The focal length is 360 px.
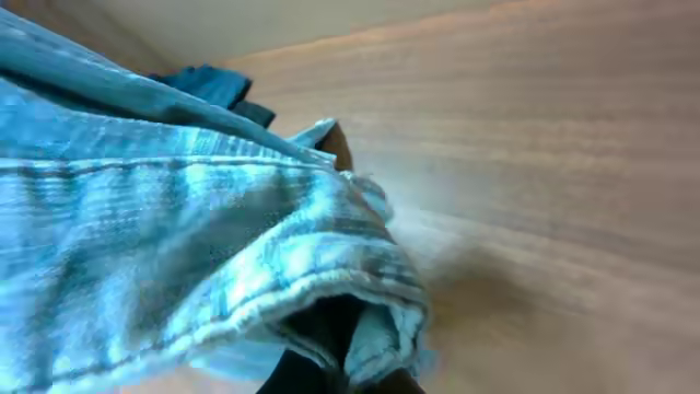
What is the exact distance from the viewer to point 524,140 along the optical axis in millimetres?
271

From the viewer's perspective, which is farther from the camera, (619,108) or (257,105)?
(257,105)

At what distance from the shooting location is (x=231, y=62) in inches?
26.84

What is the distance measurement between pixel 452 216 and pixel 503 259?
0.051m

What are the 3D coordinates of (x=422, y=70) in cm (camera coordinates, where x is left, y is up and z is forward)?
(-7.9, 13.0, 37.0)

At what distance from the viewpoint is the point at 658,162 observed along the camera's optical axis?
21.5 centimetres

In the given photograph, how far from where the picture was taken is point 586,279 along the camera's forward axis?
0.686 feet

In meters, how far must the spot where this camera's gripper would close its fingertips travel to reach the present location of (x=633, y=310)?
0.186

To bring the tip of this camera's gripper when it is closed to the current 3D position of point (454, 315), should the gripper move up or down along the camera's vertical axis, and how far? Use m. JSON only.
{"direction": "down", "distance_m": 0.047}

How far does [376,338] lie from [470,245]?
0.664ft

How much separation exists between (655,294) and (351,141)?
0.275m

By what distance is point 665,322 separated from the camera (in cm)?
18.2

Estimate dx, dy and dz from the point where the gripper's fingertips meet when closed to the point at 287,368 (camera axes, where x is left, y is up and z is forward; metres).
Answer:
(0.010, 0.004, -0.032)

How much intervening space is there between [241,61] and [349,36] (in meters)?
0.268

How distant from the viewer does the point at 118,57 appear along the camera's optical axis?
2.666ft

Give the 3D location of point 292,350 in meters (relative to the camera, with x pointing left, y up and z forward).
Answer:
(0.011, -0.030, 0.069)

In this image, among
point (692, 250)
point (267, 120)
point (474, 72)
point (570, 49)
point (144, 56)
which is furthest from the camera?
point (144, 56)

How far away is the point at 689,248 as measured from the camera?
7.47 inches

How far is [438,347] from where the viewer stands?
0.782ft

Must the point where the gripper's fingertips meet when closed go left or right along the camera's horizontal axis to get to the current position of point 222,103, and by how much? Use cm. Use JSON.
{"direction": "left", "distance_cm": 20.4}

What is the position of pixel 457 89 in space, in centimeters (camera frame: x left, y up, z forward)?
(-10.4, 9.9, 33.1)

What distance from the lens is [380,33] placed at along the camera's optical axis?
17.46 inches

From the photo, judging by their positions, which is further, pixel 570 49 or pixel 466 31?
pixel 466 31

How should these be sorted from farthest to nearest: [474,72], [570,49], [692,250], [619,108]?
[474,72] → [570,49] → [619,108] → [692,250]

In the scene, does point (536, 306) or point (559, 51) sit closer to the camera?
point (536, 306)

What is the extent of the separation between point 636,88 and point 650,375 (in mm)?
183

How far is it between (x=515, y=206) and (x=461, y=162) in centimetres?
6.1
